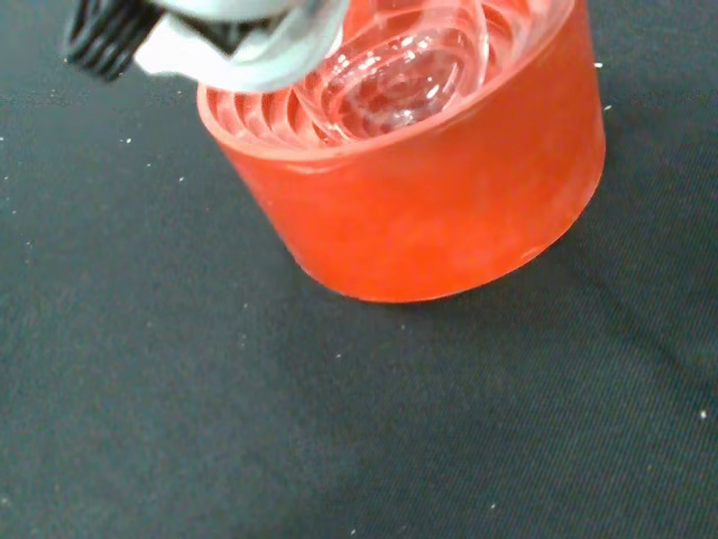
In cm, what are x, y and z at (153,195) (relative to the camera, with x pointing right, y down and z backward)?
(-7.2, -2.6, -23.6)

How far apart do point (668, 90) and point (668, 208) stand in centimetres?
4.2

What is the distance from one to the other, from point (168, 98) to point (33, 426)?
13.9cm

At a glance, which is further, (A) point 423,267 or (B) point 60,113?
(B) point 60,113

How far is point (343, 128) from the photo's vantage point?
16.9 centimetres

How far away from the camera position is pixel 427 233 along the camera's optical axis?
14.8cm

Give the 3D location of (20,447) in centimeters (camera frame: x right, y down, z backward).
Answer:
(-9.2, 4.8, -18.6)

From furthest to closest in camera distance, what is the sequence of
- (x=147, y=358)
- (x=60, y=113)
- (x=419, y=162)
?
1. (x=60, y=113)
2. (x=147, y=358)
3. (x=419, y=162)

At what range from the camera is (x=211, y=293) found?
0.197 meters

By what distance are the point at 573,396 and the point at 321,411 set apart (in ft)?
0.186

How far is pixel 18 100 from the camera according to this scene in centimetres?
31.7

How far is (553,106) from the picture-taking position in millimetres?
141

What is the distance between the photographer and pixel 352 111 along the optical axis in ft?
0.561

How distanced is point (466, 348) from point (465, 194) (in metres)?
0.037

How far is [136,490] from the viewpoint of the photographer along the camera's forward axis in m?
0.165

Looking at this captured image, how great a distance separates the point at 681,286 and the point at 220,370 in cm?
11.2

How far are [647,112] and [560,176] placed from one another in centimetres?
4.7

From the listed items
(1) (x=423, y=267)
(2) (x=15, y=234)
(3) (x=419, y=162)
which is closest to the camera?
(3) (x=419, y=162)

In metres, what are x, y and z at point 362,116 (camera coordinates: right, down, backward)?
(0.000, -0.039, -0.171)

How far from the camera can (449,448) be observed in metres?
0.144

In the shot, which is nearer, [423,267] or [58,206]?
[423,267]

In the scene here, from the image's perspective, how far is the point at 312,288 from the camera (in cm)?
18.5

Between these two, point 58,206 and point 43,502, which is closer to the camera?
point 43,502
